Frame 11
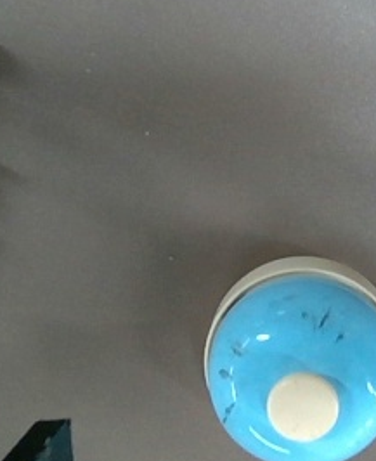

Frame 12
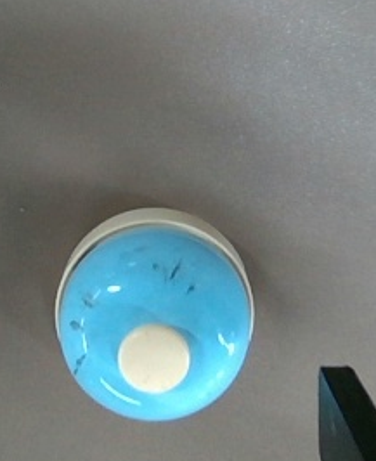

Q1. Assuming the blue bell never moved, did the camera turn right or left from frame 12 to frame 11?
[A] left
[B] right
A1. A

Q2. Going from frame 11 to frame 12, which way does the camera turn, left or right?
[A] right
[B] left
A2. A

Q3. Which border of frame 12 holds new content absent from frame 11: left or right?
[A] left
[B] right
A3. B

